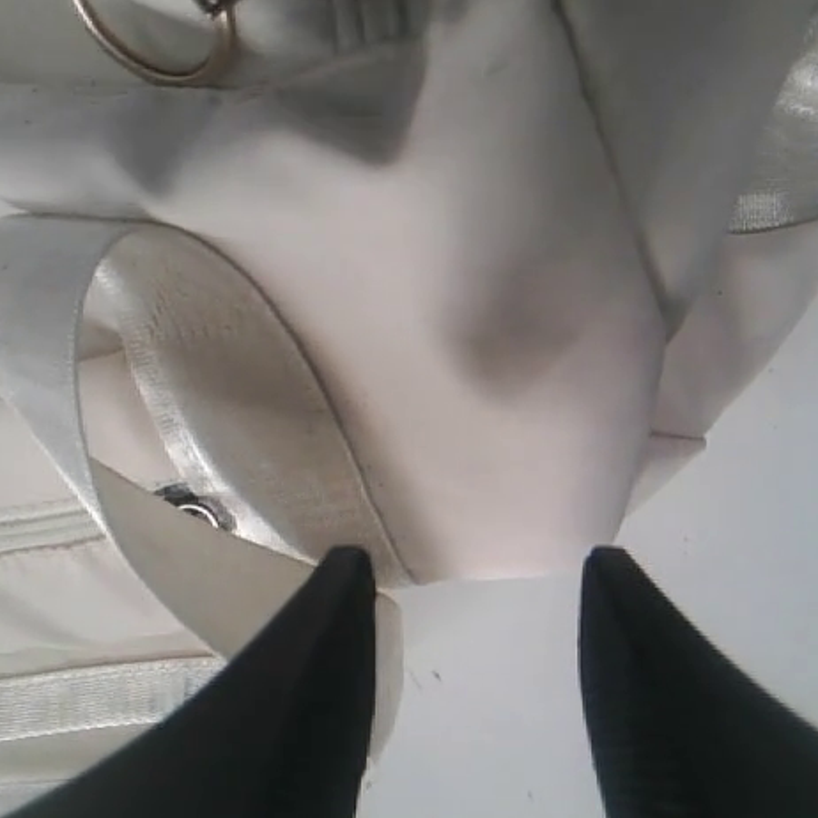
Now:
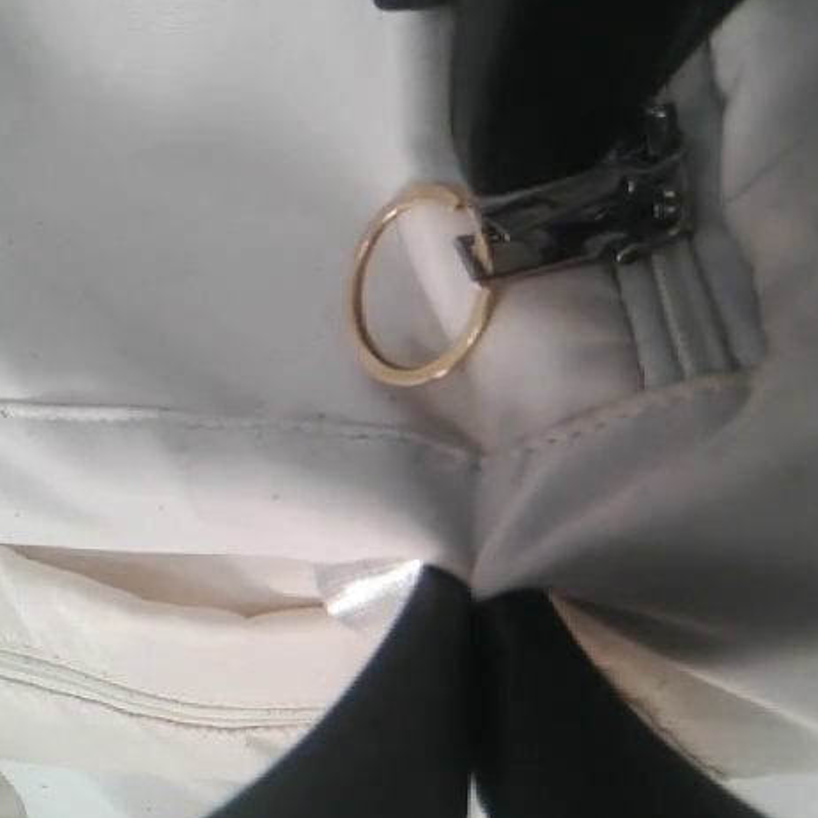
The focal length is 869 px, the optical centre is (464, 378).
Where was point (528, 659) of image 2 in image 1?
on the gripper
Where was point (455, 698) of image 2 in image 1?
on the gripper
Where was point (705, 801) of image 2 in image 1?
on the gripper
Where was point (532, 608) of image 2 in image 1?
on the gripper
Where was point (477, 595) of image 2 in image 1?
on the gripper
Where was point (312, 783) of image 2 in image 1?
on the gripper
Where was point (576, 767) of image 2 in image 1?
on the gripper
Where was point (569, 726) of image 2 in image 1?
on the gripper
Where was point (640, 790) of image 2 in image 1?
on the gripper
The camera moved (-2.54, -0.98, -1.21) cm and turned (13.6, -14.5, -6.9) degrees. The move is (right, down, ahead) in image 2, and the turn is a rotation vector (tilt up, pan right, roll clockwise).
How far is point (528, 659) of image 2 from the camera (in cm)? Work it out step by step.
In image 1: it moves with the camera, so can't triangulate
Depth ≈ 8.7 cm
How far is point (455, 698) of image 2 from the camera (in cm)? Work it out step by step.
In image 1: it moves with the camera, so can't triangulate
Depth ≈ 8.4 cm
